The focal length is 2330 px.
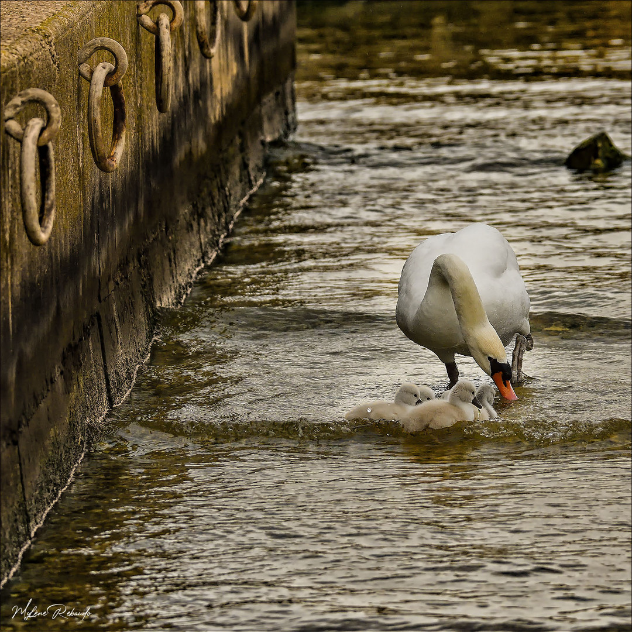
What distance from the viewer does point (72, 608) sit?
8.09 metres

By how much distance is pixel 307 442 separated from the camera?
36.3 ft

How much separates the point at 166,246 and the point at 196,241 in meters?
1.88

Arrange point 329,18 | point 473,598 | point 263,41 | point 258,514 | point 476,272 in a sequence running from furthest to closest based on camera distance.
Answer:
1. point 329,18
2. point 263,41
3. point 476,272
4. point 258,514
5. point 473,598

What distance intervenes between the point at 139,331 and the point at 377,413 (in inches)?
105

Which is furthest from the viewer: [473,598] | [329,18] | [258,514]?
[329,18]

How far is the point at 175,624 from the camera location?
7832mm

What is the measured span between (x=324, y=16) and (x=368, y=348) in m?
32.0

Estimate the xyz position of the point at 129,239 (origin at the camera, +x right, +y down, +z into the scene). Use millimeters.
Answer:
(-1060, -434, 13266)

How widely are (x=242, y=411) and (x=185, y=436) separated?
1.77 feet

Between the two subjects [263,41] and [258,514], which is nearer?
[258,514]

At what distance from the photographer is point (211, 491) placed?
9.93 meters

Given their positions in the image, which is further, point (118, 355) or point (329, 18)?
point (329, 18)

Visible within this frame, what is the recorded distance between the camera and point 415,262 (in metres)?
12.2

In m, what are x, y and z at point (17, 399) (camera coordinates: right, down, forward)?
(-1.11, 0.31, 8.67)

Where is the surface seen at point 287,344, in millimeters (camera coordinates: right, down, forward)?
(-173, 169, 13922)

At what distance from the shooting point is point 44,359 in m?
9.42

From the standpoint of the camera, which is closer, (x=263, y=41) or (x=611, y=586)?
(x=611, y=586)

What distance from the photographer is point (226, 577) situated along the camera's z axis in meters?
8.43

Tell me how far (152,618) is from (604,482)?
2.60m

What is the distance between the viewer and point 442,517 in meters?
9.26

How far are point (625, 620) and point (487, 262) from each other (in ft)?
14.5

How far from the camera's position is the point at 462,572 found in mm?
8336
